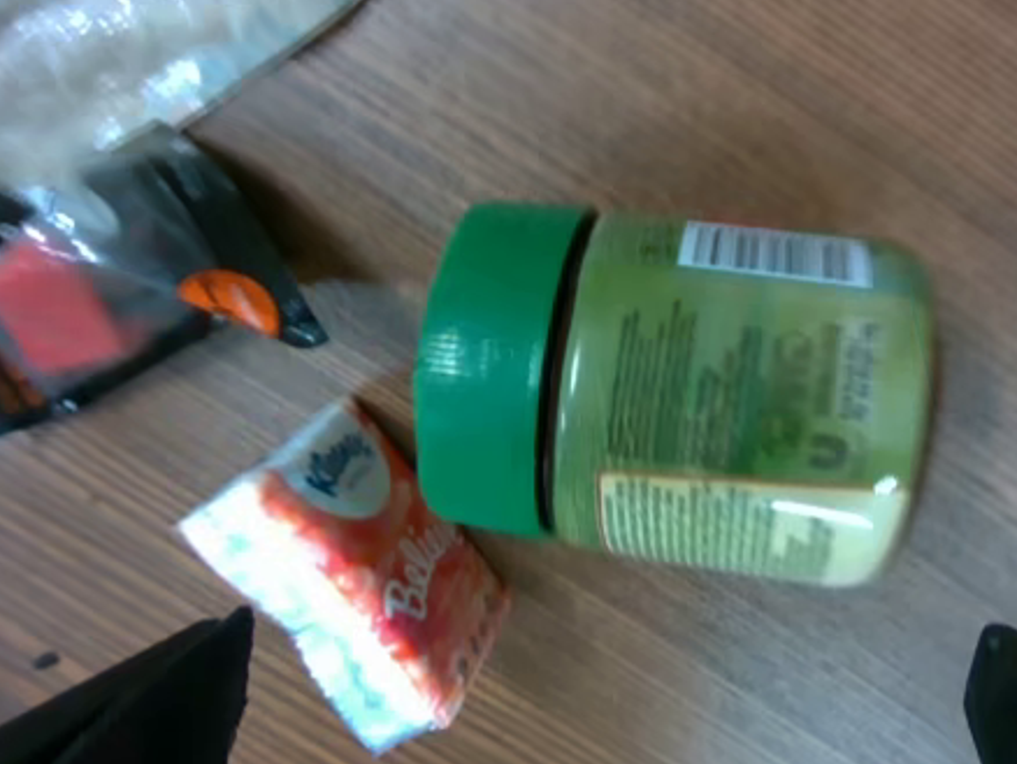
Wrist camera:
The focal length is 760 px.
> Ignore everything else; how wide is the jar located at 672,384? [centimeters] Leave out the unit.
5.5
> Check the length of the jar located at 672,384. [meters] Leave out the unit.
0.078
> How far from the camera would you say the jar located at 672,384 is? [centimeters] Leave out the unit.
11.2
